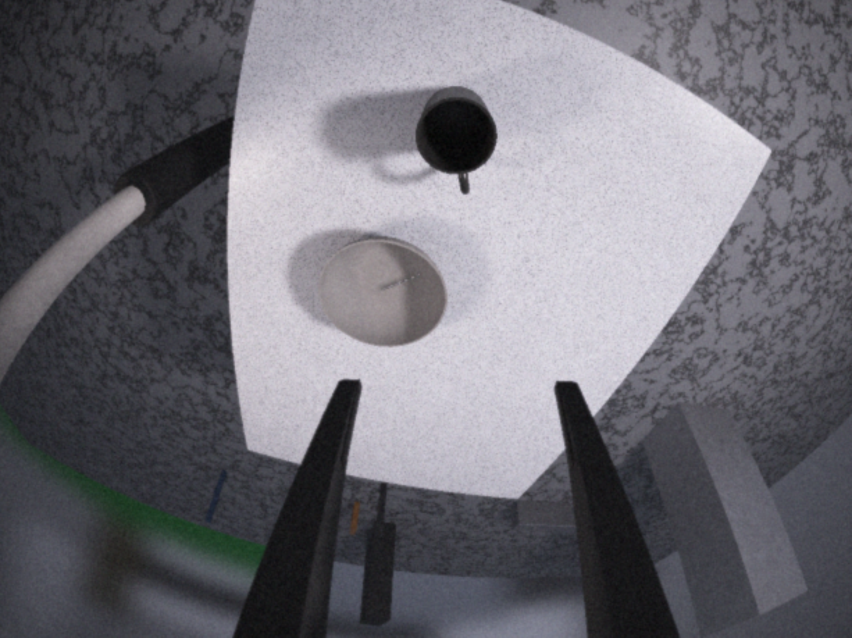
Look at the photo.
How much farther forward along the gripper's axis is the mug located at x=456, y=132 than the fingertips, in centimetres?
37.1 centimetres
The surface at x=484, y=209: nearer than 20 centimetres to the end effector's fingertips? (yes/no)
No
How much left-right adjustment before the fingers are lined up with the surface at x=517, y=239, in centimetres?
7.6 centimetres right
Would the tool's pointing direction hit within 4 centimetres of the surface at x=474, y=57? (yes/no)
No
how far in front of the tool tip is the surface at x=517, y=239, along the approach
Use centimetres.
37.2 centimetres
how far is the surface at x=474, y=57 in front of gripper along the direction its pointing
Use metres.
0.379 metres
